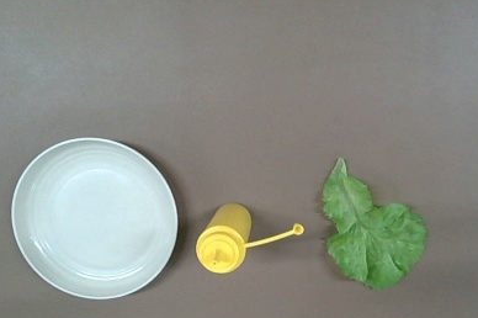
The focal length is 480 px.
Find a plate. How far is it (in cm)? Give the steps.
Location: (93, 205)
Endpoints: (11, 218), (176, 218)
Span in the image = 176 - 11 = 165 px
True span ≈ 19.7 cm
Depth = focal length * true span / span in the image = 480 * 19.7 / 165 = 57.3 cm
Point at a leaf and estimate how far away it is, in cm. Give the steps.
Location: (377, 243)
Endpoints: (323, 201), (412, 267)
Span in the image = sqrt((412 - 323)^2 + (267 - 201)^2) = 111 px
True span ≈ 14.2 cm
Depth = focal length * true span / span in the image = 480 * 14.2 / 111 = 61.4 cm
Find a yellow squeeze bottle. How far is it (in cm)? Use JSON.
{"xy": [221, 248], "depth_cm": 44.8}
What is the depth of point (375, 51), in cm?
56.7
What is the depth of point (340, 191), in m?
0.581
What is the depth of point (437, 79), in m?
0.574
